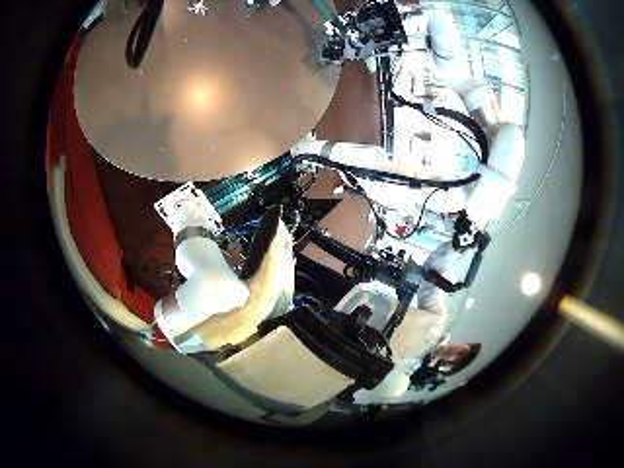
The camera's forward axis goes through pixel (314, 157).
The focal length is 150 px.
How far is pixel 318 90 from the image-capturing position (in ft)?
1.593

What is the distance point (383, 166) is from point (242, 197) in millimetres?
418

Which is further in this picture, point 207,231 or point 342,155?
point 342,155

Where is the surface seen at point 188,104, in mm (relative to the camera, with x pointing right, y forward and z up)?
(-255, 227, 110)

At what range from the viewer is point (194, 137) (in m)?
0.250

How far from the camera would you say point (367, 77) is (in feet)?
7.479

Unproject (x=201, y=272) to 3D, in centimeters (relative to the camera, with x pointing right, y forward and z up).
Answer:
(-15.4, 13.4, -15.5)

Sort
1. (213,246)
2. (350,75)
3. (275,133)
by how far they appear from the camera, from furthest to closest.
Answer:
1. (350,75)
2. (275,133)
3. (213,246)

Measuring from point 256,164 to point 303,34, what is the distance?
43.3 cm

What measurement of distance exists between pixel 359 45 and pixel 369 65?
2.479 meters

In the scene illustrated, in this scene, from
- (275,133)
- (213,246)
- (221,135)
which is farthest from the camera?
(275,133)

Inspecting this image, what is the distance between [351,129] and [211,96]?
2035 mm

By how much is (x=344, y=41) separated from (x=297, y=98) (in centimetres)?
21.5

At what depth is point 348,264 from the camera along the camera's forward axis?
2.023 ft

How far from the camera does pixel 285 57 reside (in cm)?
36.6

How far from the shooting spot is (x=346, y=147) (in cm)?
43.1

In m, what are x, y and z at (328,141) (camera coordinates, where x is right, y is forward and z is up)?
(0.047, 0.487, 0.058)

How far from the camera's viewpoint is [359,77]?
208.3 centimetres

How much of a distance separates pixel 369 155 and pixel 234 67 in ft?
1.303

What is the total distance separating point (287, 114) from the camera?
0.412 m

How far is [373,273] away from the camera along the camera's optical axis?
52.0 cm

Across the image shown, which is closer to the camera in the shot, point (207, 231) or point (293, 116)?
point (207, 231)

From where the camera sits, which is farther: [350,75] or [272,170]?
[350,75]
